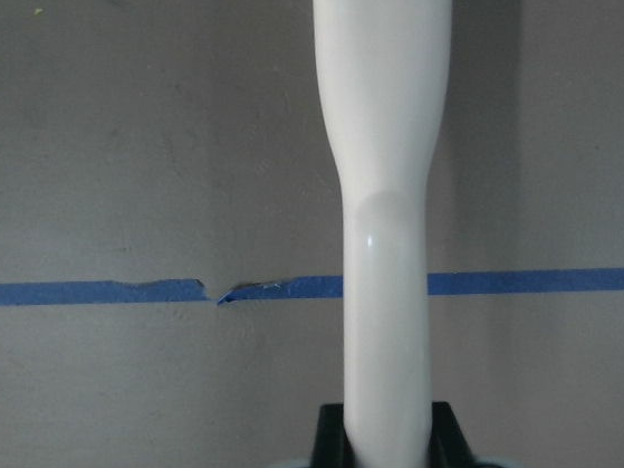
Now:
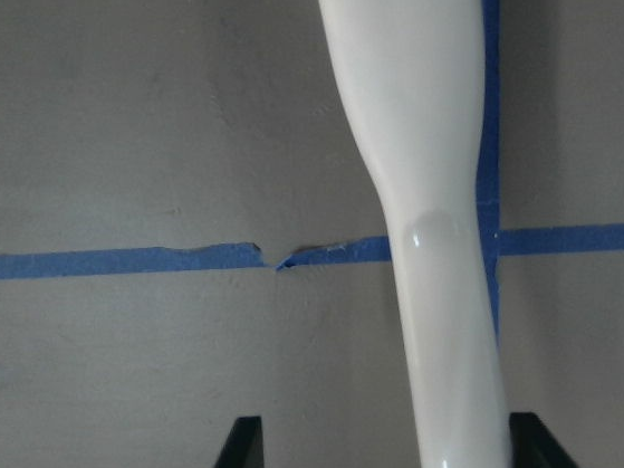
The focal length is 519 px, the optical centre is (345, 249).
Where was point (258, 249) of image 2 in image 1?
[201, 285]
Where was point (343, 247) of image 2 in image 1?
[278, 285]
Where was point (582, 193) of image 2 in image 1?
[480, 245]
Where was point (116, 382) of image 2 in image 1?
[62, 405]
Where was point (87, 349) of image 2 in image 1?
[36, 373]
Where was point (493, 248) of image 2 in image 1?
hidden
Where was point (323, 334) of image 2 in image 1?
[258, 362]
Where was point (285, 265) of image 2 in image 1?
[225, 299]
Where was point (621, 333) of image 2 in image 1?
[513, 363]
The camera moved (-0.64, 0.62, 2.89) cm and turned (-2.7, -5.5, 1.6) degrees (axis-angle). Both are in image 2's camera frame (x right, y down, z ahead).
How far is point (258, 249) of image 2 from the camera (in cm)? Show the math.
Match in image 1: (201, 285)
Lens distortion: small
Corrected for the turn = (201, 285) rotated by (2.7, 5.5, -1.6) degrees = (254, 263)
Shift in y = 263 - 249 = 14 px
Pixels from centre = 263 - 249 = 14 px
Depth = (focal length * move down - pixels from centre * move ahead) / shift = (519 * 0.62 - 14 * 2.89) / 14 = (321.78 - 40.46) / 14 = 281.32 / 14 = 20.1 cm
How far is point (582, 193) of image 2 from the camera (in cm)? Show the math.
Match in image 1: (480, 245)
Lens distortion: small
Corrected for the turn = (480, 245) rotated by (2.7, 5.5, -1.6) degrees = (534, 215)
Shift in x = 534 - 582 = -48 px
Pixels from centre = 534 - 345 = 189 px
Depth = (focal length * move right - pixels from centre * move ahead) / shift = (519 * (-0.64) - 189 * 2.89) / (-48) = (-332.16 - 546.21) / (-48) = -878.37 / (-48) = 18.3 cm
